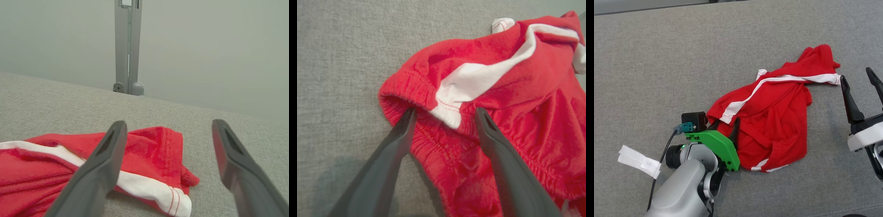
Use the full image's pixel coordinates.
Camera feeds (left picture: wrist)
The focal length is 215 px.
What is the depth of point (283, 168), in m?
0.279
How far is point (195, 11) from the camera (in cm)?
58.4
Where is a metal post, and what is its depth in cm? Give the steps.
Position in the image: (128, 23)
Opposite edges: (115, 24), (141, 24)
Size in pixels = 141 - 115 = 26 px
Real size ≈ 7.6 cm
Distance = focal length · real size / size in pixels = 215 · 7.6 / 26 = 62.8 cm
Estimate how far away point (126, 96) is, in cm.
39.8
